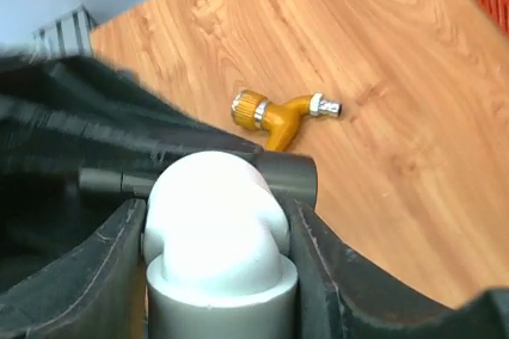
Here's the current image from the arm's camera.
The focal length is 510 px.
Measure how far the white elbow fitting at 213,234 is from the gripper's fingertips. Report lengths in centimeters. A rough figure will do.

Approx. 4cm.

